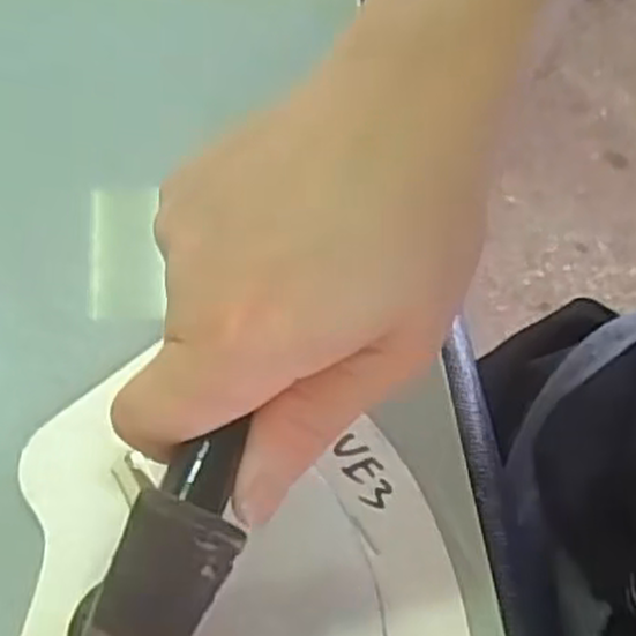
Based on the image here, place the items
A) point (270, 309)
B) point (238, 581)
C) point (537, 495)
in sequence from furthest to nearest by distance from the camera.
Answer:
point (537, 495) > point (238, 581) > point (270, 309)

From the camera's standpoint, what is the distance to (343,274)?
20.2 centimetres

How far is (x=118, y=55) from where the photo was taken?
13.65 inches

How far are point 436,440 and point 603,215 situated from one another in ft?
4.068

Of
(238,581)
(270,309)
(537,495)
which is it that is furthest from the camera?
(537,495)

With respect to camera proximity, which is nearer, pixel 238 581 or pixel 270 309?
pixel 270 309

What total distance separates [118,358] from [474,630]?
12.7 centimetres

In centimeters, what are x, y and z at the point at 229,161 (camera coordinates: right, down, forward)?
(-2.3, -4.1, 22.9)

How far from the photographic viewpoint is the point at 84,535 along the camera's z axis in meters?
0.245

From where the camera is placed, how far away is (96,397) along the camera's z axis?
265 millimetres

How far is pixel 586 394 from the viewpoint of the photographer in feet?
1.271

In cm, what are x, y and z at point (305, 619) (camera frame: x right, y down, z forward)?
(-0.4, 7.9, 24.7)

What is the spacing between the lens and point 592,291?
1.349m

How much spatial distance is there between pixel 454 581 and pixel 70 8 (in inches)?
10.09

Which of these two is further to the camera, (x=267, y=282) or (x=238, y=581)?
(x=238, y=581)

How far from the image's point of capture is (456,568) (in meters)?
0.265

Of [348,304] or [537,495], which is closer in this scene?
[348,304]

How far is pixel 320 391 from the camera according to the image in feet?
0.705

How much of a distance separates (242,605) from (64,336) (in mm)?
97

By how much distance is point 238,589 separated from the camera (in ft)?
0.810

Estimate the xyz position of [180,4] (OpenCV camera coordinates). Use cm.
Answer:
(-5.6, -12.9, 36.0)

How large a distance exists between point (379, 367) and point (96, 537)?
0.093 meters
